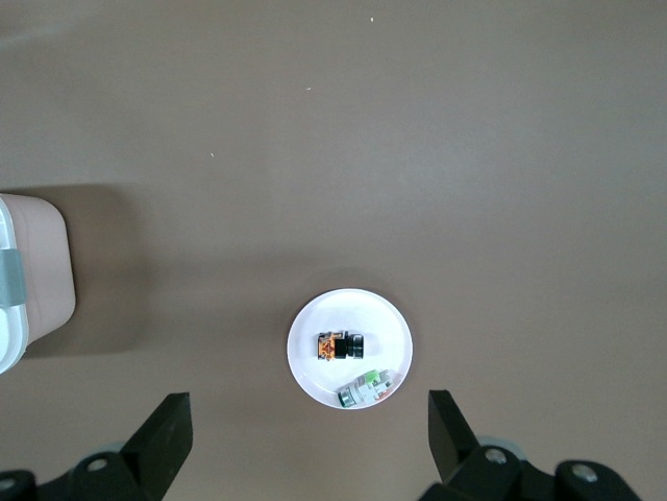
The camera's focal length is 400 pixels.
Tell me the distance from the viewpoint to the spot at [230, 418]. A rough figure will do. Tell me briefly.
=> Depth: 25 inches.
Compute the depth of the orange switch at [339, 344] in camera coordinates. A rough figure will do. Answer in a sentence.
=> The depth is 23 inches.
How far does the camera sit from the spot at [106, 203]? A rough figure will do. Tell me briefly.
=> Somewhere near 23 inches.
How far is the spot at [610, 287] from me, looking through this camera? A rough figure will do. Tell me briefly.
=> Roughly 23 inches from the viewpoint.
depth from camera for the spot at [171, 279]
A rough figure will do. Tell me briefly.
=> Around 24 inches.
Find the real distance, not the image one, between the orange switch at [339, 344] and the spot at [106, 203]. A rough figure will do. Tell me briefly.
=> Around 16 inches.
